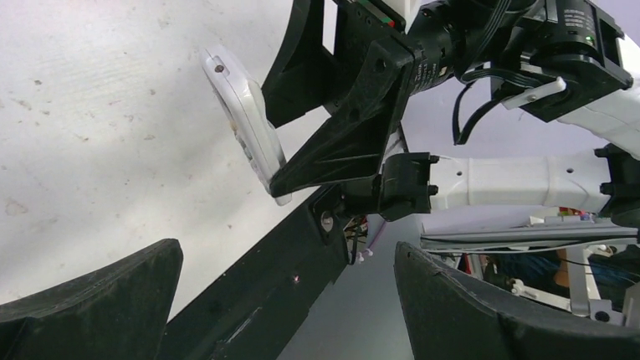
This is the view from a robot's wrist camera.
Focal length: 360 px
distance camera to the white remote control: 183mm
the white remote control offset from gripper (L/R): Left 27mm
